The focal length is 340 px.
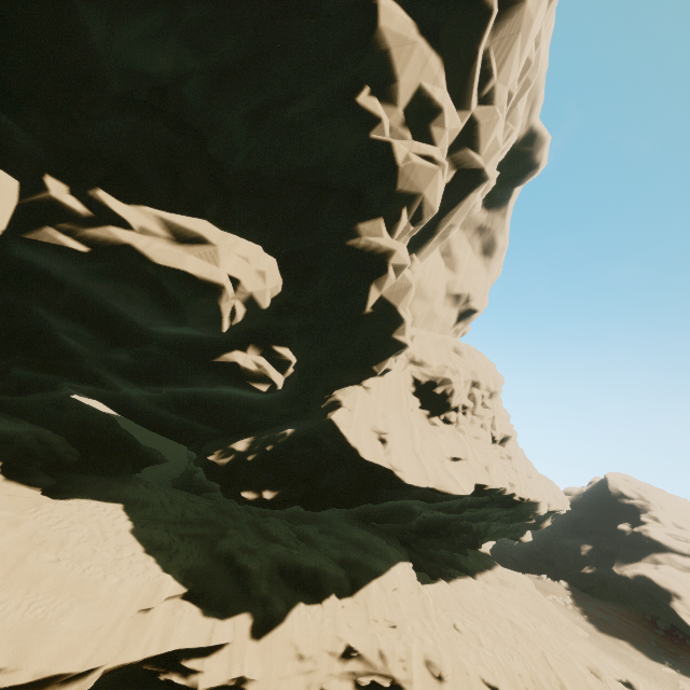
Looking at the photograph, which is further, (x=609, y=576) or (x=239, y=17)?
(x=609, y=576)

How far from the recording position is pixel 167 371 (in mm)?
14070

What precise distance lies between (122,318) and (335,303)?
8190 mm

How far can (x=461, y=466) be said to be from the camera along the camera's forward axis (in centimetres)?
1526

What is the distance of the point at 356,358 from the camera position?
1703cm

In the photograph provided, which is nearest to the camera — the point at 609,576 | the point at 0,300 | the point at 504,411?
the point at 0,300

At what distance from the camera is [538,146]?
2619 centimetres

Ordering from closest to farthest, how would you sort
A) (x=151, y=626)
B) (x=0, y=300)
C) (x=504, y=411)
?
(x=151, y=626) → (x=0, y=300) → (x=504, y=411)

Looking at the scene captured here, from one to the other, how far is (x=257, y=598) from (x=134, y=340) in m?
10.1

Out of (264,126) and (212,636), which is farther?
(264,126)

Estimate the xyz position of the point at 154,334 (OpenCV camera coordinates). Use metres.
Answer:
(-7.26, -0.39, 13.16)

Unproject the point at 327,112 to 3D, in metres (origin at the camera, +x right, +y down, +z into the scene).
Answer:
(-0.67, -8.70, 12.92)

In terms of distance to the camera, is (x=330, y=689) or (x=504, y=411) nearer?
(x=330, y=689)

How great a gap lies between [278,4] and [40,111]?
863 cm

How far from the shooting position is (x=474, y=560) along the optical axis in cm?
3294

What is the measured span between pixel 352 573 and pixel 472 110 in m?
21.5

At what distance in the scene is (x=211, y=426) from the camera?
17.2 m

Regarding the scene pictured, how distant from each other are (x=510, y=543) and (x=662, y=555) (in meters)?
24.3

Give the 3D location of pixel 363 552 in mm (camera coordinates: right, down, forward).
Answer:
(937, 10302, 17125)

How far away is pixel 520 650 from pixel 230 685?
534 inches

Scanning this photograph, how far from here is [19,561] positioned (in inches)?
360

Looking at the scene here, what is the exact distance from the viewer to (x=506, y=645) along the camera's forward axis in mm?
16109

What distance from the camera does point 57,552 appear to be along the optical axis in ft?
33.4
